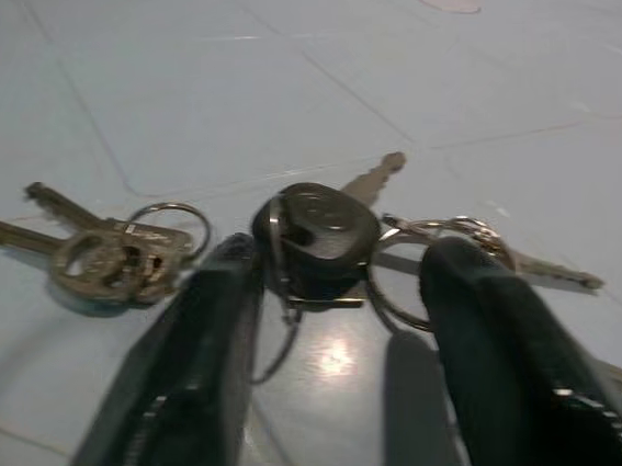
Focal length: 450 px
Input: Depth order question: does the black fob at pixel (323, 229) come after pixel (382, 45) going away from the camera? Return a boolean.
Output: False
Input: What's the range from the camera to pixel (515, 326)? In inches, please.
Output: 2.7in.
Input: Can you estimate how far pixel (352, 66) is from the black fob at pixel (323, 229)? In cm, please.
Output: Somewhere around 12.6cm.
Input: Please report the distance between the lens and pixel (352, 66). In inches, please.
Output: Somewhere near 8.4in.
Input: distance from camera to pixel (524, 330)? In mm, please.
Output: About 67mm.
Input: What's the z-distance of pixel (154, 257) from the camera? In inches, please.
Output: Depth: 4.3in.
